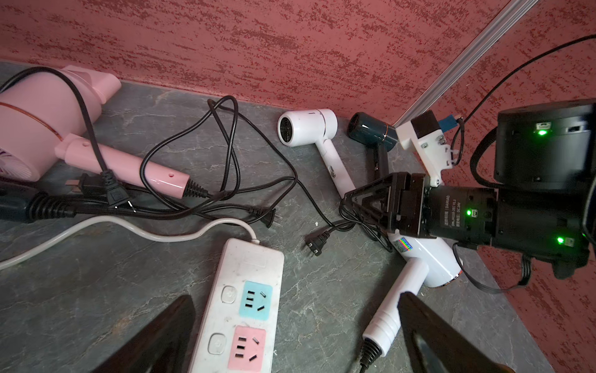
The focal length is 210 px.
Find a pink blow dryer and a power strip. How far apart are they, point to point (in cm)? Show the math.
Pink blow dryer: pixel (50, 131), depth ≈ 22.0 cm
Power strip: pixel (237, 333), depth ≈ 21.6 cm
Difference in the image plane ≈ 27.9 cm
Depth difference = 22.0 − 21.6 = 0.4 cm
Total distance = √(difference in the image plane² + depth difference²) = √(27.9² + 0.4²) = 27.9 cm
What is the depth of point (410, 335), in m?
0.086
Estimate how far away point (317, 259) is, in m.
0.334
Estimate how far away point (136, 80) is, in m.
0.386
